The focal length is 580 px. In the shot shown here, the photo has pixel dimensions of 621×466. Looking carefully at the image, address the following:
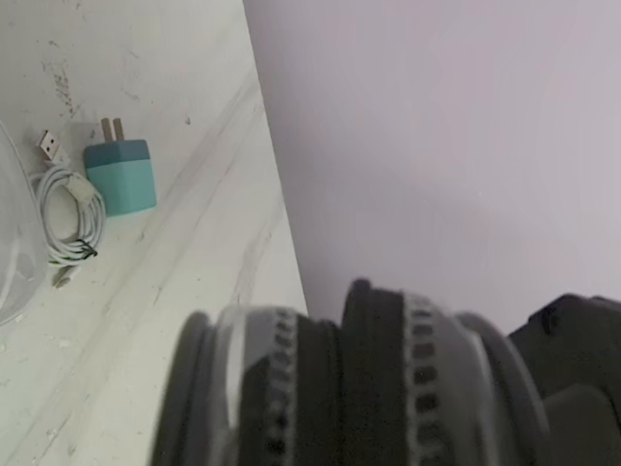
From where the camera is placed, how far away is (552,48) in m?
0.661

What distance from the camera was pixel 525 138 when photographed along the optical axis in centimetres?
69.2

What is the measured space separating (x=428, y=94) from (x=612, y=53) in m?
0.214

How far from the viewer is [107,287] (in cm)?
40.5

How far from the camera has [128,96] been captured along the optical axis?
45.5cm

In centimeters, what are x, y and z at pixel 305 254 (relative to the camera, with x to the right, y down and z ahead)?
(-0.5, 2.5, 81.2)

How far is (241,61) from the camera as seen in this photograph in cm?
66.3

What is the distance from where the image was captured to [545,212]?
0.703 metres

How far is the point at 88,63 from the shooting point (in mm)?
416

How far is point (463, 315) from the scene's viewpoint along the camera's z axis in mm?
71

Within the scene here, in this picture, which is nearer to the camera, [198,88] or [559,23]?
[198,88]

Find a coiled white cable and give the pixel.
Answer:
(67,211)

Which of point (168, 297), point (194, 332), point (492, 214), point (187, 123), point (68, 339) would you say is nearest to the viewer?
point (194, 332)

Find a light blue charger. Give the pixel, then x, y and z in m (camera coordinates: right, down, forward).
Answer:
[119, 176], at (-0.125, -0.036, 0.393)

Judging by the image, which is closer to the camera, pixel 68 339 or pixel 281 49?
pixel 68 339

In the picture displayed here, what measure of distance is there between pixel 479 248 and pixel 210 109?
375 mm

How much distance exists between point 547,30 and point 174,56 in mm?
426

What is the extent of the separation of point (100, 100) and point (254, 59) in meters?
0.307

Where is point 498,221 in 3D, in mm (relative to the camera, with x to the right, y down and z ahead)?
(236, -15, 723)
